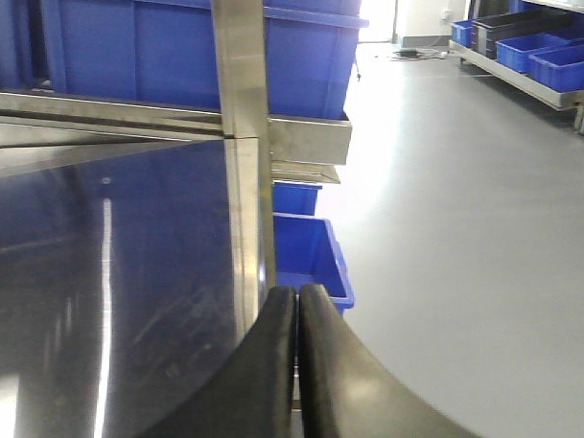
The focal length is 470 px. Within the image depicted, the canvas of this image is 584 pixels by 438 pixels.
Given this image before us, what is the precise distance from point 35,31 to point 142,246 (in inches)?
19.35

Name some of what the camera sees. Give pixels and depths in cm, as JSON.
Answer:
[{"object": "small blue crate", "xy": [309, 250], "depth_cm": 133.0}]

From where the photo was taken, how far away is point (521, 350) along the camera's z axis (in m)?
1.353

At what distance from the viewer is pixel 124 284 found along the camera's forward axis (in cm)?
37.6

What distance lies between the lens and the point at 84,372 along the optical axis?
0.981 ft

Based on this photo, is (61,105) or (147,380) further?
(61,105)

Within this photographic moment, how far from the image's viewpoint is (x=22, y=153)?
0.623m

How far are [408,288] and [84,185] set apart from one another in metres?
1.254

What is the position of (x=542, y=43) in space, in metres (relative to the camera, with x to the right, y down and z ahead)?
(1.790, -1.258, 3.384)

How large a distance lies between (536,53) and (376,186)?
1.656 meters

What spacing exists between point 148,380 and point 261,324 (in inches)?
8.80

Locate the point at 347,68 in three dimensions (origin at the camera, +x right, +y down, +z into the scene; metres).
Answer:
(0.085, -0.230, 0.719)

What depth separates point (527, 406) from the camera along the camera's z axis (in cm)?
119.3

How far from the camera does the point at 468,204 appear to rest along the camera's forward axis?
2.094m

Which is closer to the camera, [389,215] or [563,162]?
[389,215]

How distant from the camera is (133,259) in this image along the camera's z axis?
1.333ft

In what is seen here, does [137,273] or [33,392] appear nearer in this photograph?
[33,392]

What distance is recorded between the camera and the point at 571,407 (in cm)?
118.4
